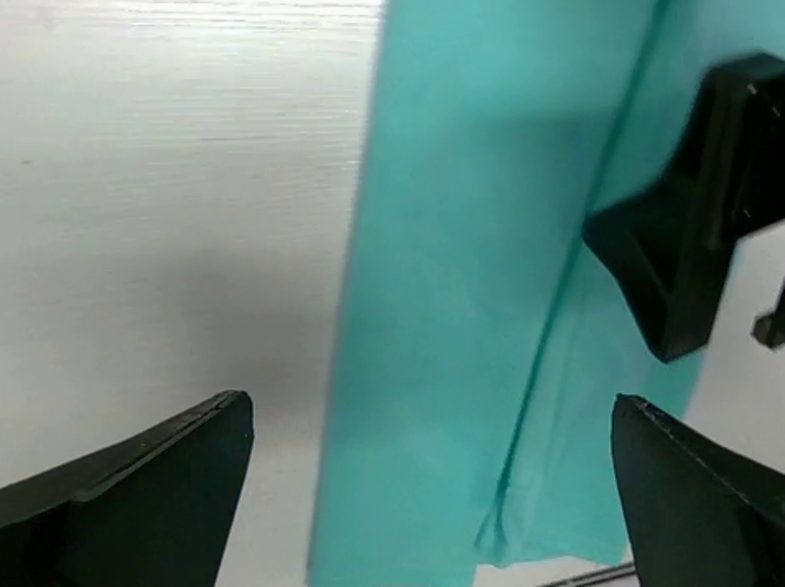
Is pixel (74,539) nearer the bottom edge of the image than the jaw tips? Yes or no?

Yes

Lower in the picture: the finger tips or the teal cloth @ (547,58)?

The finger tips

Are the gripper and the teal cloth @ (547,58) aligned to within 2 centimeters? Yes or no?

No

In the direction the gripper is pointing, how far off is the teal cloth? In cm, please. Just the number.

20.0

